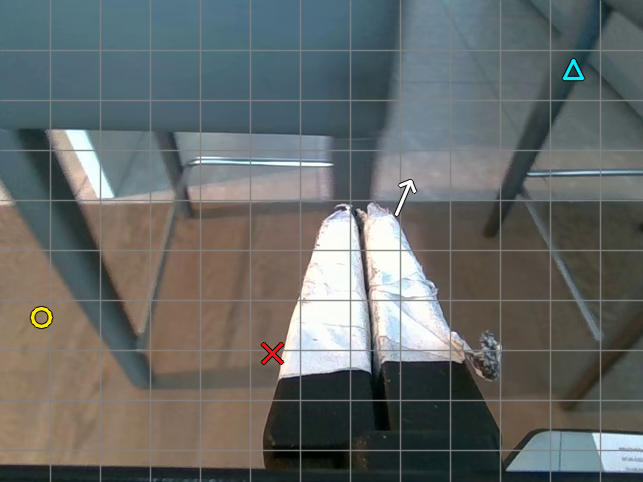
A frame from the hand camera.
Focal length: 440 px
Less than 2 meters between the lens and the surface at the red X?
Yes

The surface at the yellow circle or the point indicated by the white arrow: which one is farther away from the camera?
The point indicated by the white arrow is further.

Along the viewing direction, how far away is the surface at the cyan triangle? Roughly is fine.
About 0.69 meters.

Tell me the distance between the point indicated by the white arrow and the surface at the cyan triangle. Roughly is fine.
About 0.47 meters apart.

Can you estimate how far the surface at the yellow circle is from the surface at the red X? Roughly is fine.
0.46 meters or so.

